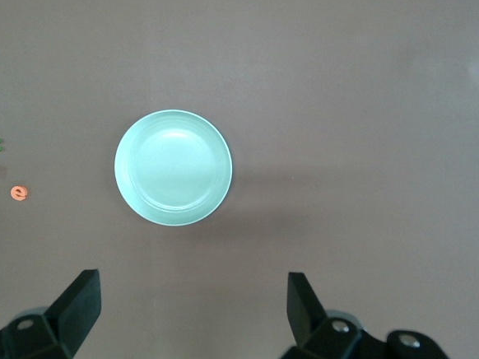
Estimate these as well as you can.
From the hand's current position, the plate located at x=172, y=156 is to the left.
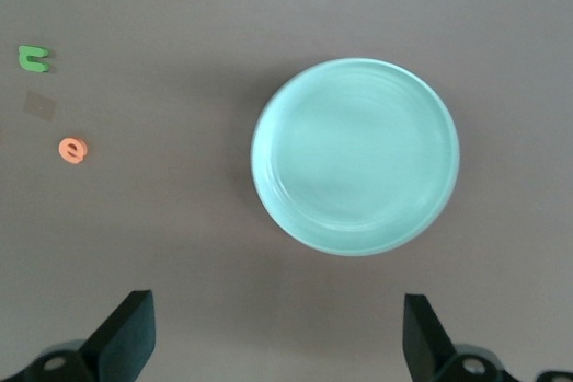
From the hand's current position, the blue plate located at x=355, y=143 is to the right.
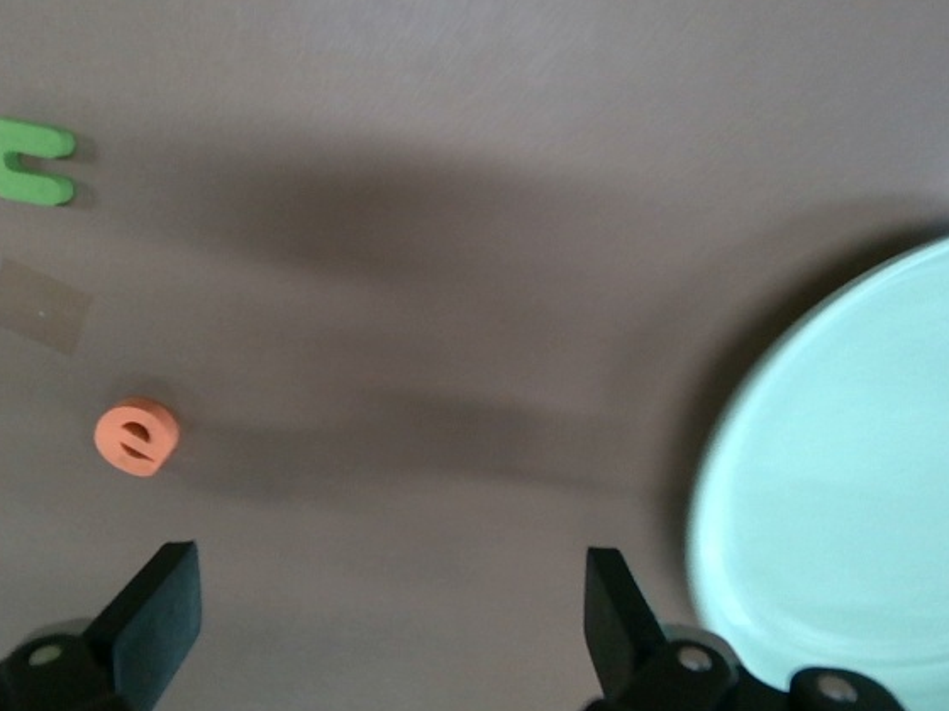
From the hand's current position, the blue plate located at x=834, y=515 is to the right.
